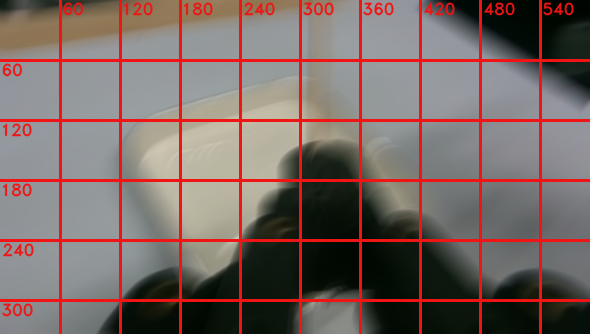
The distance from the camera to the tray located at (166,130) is 0.222 m.
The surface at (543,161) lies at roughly 0.304 m from the camera.
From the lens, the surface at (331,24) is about 0.391 m away.
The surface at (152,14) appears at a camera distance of 0.363 m.
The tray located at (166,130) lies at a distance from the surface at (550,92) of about 0.417 m.
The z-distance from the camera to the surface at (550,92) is 0.391 m.
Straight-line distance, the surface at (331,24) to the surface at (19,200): 0.340 m.
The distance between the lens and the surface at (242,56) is 0.311 m.
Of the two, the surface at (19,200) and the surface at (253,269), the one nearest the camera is the surface at (253,269).
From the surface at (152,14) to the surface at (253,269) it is 0.384 m.
